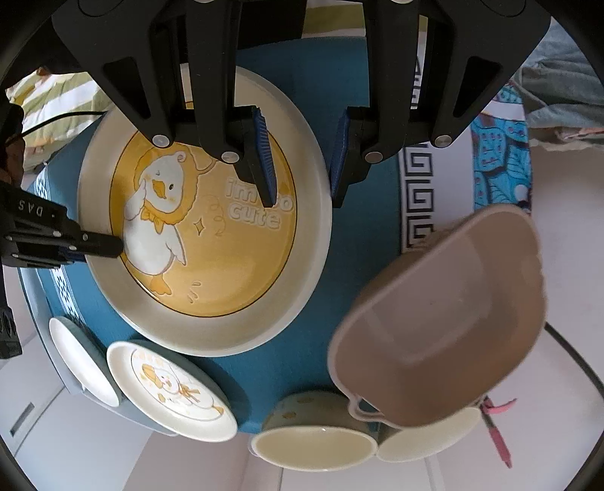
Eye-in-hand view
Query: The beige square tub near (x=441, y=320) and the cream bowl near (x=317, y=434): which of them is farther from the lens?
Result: The cream bowl
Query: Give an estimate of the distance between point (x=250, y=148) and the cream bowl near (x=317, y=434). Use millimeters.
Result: About 276 mm
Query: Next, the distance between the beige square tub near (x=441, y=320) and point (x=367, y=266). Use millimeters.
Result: About 82 mm
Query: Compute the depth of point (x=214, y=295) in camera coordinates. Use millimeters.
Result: About 147 mm
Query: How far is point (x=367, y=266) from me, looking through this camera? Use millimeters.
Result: About 157 mm
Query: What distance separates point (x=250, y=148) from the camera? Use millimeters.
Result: About 72 mm
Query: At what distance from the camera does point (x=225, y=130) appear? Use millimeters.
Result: About 60 mm
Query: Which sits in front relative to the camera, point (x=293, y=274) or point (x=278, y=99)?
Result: Point (x=278, y=99)
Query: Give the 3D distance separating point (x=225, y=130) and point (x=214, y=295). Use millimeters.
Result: About 114 mm
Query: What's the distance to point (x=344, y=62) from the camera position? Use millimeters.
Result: About 115 mm
